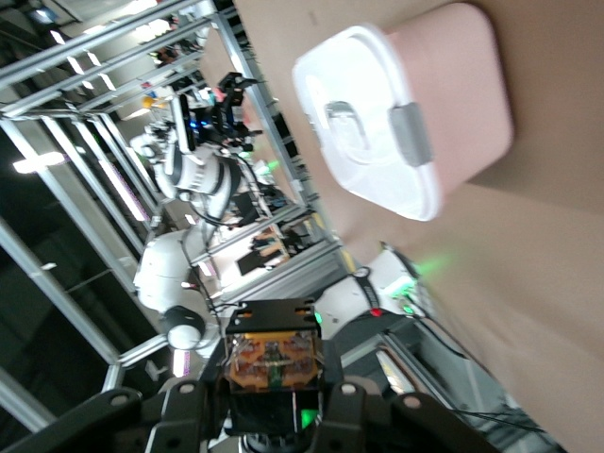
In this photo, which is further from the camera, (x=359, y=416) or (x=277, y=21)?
(x=277, y=21)

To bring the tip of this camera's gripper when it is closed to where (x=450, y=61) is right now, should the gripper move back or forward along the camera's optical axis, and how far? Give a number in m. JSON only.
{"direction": "forward", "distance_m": 0.212}

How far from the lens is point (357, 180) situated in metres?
0.58

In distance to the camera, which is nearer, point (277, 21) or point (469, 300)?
point (469, 300)

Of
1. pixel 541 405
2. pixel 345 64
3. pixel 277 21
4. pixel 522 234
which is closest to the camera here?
pixel 345 64

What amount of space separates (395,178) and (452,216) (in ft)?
0.94

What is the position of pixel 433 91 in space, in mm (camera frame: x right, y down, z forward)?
(132, -140, 371)

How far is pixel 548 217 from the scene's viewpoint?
1.512 feet

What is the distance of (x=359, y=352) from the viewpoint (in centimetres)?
202.5

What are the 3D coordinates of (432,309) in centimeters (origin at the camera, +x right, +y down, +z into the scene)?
(36.1, 22.9, 102.7)

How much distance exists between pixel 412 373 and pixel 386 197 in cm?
155.6

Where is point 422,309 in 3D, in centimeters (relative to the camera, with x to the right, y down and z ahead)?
(34.9, 24.0, 107.9)

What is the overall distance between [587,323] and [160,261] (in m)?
0.71

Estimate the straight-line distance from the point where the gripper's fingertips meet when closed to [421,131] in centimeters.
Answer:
28.8

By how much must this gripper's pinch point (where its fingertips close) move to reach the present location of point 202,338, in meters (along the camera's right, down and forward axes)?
(-0.187, 0.154, 0.541)

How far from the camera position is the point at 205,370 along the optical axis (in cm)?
13.1

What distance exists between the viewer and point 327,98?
0.53 metres

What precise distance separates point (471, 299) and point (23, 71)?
160.3 cm

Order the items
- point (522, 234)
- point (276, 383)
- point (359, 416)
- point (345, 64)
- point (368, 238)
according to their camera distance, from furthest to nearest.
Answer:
point (368, 238), point (522, 234), point (345, 64), point (276, 383), point (359, 416)

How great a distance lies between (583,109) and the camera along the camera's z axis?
35.2cm

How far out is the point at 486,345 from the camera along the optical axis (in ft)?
2.68

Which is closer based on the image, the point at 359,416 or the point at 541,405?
the point at 359,416

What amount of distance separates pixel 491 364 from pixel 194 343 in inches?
26.33

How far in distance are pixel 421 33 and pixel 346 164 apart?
0.815 ft

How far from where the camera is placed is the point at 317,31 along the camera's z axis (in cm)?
82.2

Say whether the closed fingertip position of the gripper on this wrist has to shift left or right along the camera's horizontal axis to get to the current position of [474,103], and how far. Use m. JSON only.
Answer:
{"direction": "right", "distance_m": 0.197}

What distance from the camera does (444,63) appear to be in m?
0.37
